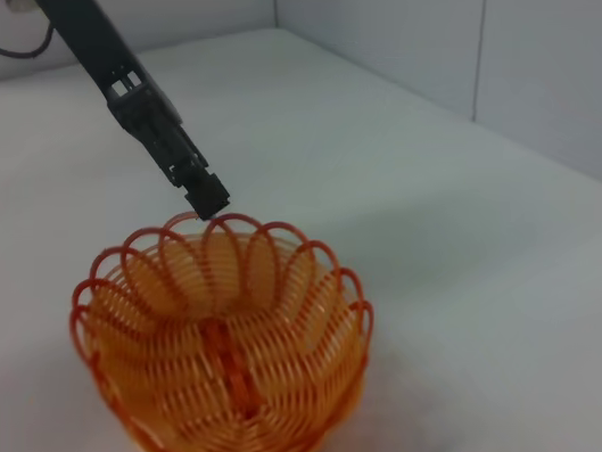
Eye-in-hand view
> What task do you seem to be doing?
Reaching for a basket
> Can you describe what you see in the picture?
A black gripper finger reaches in from the upper left over an orange woven basket with a looped rim, which sits on a plain white surface.
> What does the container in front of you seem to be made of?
It seems to be made of woven strands of plastic or wicker.
> Along the camera's viewing axis, how much farther is the spot at <551, 66> than the surface at <481, 282>? A rough figure will do. Answer in a sentence.
Along the viewing axis, the spot at <551, 66> lies beyond the surface at <481, 282> by 11 cm.
